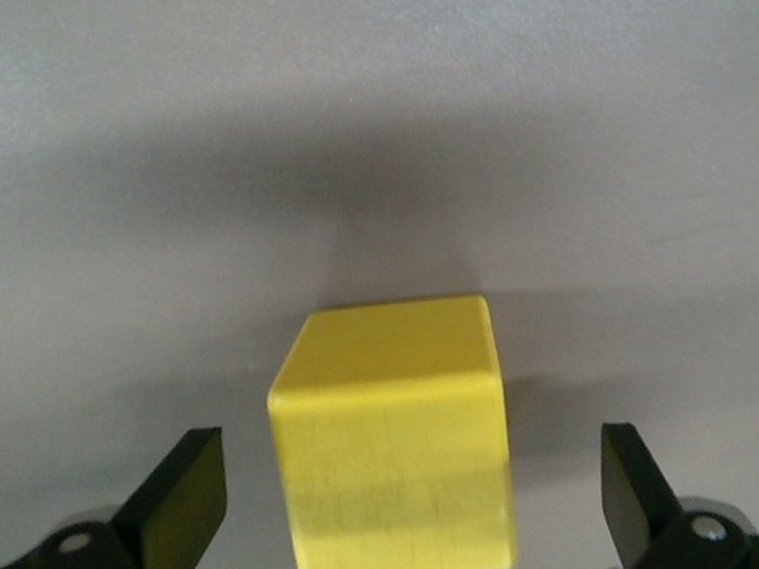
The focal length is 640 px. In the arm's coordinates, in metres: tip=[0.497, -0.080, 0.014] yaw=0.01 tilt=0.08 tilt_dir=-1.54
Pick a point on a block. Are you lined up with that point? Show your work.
Block: at (394, 460)
Spot straight below the gripper: (413, 437)
Offset right in the image ≈ -0.003 m
Offset up in the image ≈ 0.012 m, ignoring height (the point only appears below the landing spot because of the viewpoint)
Image right, in the arm's axes = (cos(yaw), sin(yaw)) = (cos(0.01), sin(0.01)) = (1.000, 0.010)
Image up, in the arm's axes = (-sin(yaw), cos(yaw)) = (-0.010, 1.000)
Move = offset right × image right + offset up × image up = -0.003 × (1.000, 0.010) + 0.012 × (-0.010, 1.000) = (-0.003, 0.012) m
Target = tip + move = (0.497, -0.080) + (-0.003, 0.012) = (0.494, -0.068) m
Distance to move = √((-0.003)² + 0.012²) = 0.012 m
Lined up (within 0.02 m)? 0.012 < 0.02, so yes
